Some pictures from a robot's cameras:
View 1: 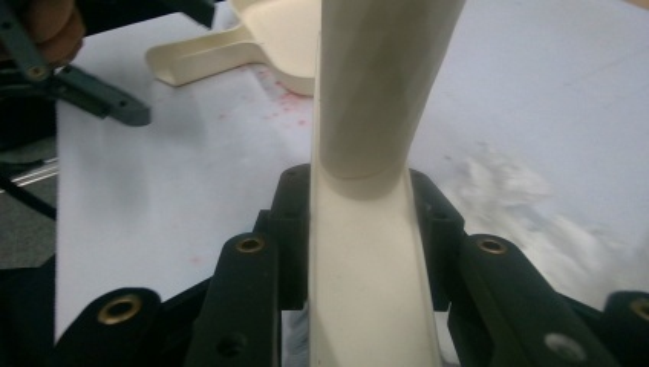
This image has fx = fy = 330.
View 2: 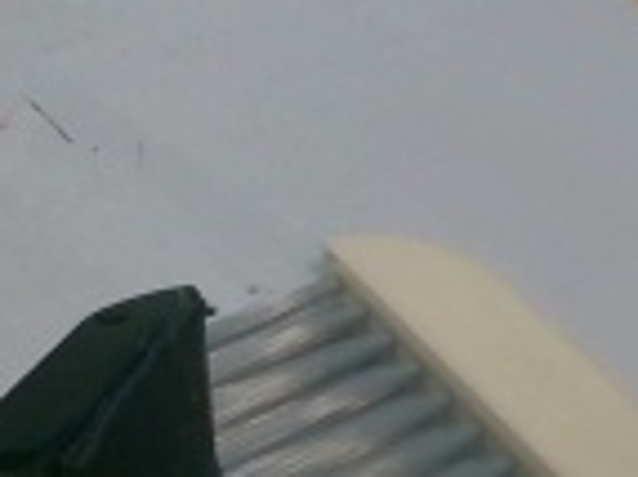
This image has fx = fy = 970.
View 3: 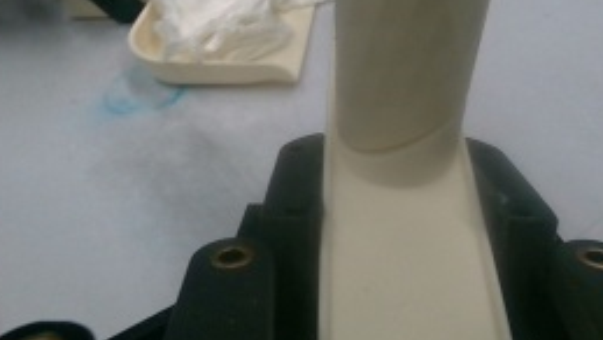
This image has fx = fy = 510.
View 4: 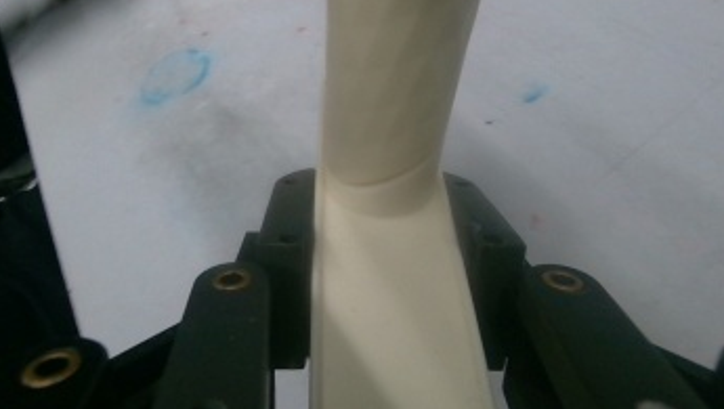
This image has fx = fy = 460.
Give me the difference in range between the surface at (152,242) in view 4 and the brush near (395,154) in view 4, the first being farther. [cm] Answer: 13.2 centimeters
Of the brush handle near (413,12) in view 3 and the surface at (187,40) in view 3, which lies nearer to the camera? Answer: The brush handle near (413,12) in view 3
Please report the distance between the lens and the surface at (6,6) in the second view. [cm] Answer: 32.2 centimeters
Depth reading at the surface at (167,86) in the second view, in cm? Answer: 30.2 centimeters
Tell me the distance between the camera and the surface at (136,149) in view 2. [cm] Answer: 27.4 centimeters
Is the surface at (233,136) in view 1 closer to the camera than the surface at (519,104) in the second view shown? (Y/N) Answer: Y
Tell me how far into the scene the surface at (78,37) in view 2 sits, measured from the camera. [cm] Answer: 31.5 centimeters
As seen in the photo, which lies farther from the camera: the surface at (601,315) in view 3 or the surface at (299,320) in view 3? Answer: The surface at (299,320) in view 3
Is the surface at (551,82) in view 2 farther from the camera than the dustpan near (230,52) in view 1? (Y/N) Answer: Y
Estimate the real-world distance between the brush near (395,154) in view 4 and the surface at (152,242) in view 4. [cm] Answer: 17.4 centimeters
